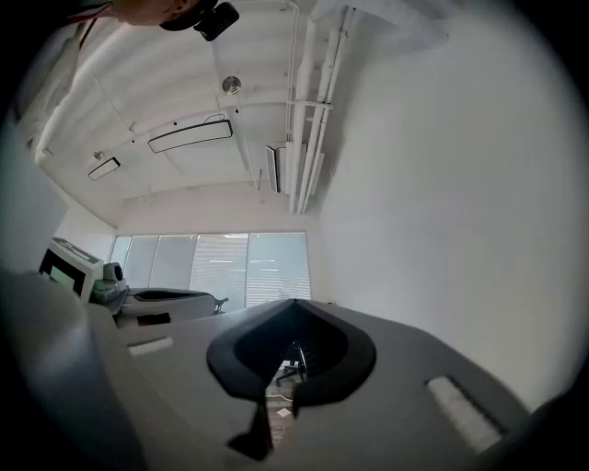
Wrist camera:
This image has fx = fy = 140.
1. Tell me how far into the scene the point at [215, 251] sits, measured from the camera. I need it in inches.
87.8 inches
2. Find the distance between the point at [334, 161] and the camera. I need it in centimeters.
163.7 centimeters
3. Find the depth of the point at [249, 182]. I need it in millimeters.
2790 millimeters
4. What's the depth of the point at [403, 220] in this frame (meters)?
0.658 meters
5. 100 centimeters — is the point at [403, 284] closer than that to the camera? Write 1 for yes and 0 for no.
1
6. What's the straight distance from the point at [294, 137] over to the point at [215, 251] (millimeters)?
2148 millimeters
